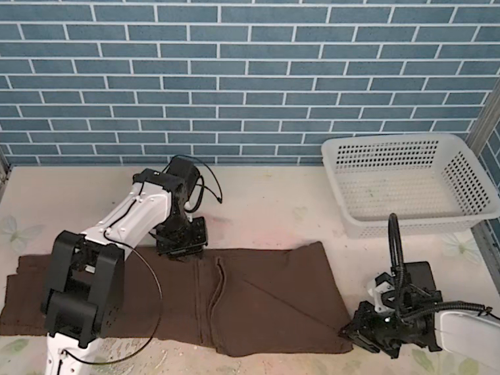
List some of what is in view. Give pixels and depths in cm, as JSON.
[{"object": "white plastic perforated basket", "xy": [384, 185], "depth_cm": 119.9}]
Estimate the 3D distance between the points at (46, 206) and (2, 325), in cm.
32.8
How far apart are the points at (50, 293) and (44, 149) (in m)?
0.692
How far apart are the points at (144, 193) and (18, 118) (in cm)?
57.8
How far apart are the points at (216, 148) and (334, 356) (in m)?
0.575
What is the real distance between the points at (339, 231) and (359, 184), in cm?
16.2
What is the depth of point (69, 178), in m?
1.216
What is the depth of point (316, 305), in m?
0.970
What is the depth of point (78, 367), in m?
0.633
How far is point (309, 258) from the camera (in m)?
1.017
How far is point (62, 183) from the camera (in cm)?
122.1
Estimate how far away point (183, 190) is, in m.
0.821
